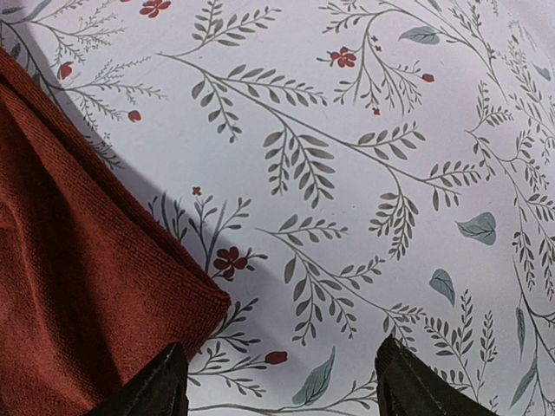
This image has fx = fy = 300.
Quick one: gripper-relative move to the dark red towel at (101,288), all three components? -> It's 0.073 meters to the left, 0.014 meters up and 0.015 meters forward.
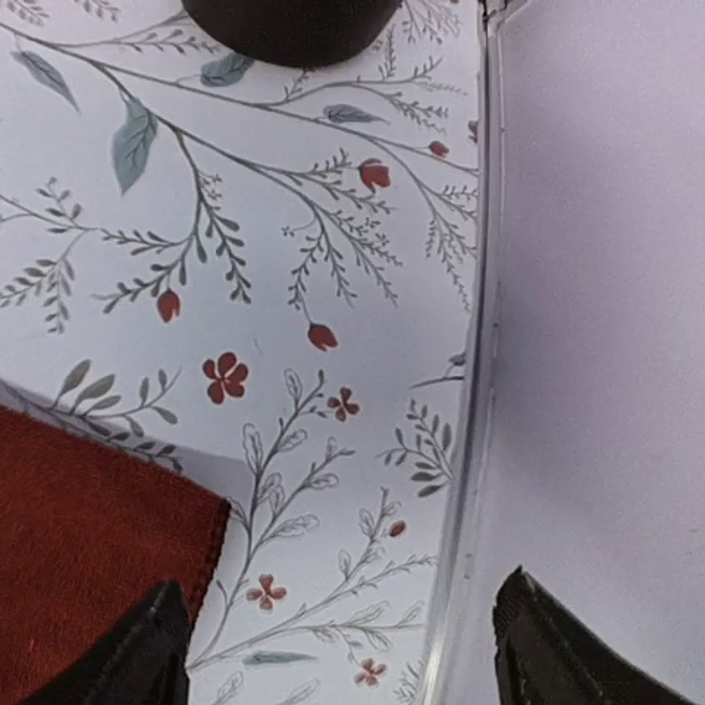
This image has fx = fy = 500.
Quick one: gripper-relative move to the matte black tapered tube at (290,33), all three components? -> It's 0.018 meters to the left, 0.126 meters up and 0.139 meters forward.
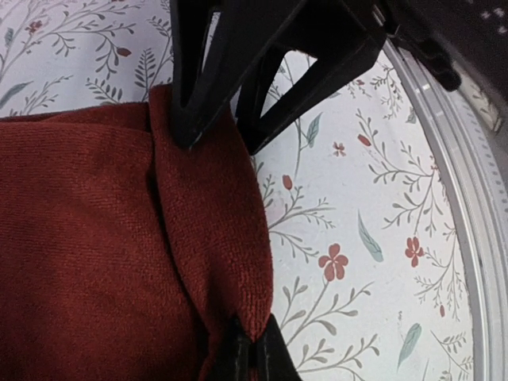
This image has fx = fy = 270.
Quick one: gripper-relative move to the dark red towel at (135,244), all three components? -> It's 0.046 meters to the left, 0.024 meters up and 0.017 meters forward.
